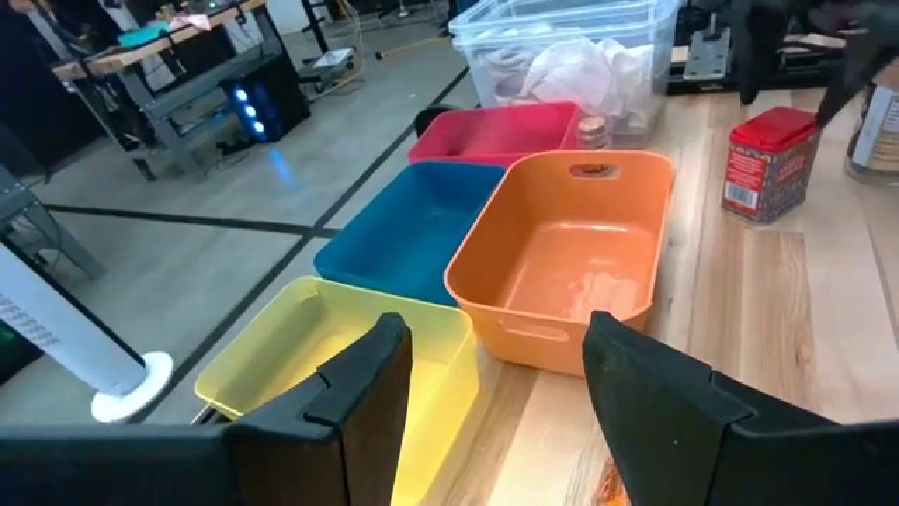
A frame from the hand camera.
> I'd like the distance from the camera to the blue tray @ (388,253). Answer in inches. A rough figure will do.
20 in.
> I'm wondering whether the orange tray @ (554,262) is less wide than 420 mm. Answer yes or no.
Yes.
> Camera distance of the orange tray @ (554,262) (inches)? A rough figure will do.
17 in.
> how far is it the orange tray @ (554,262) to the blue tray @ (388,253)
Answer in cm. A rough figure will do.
18 cm.
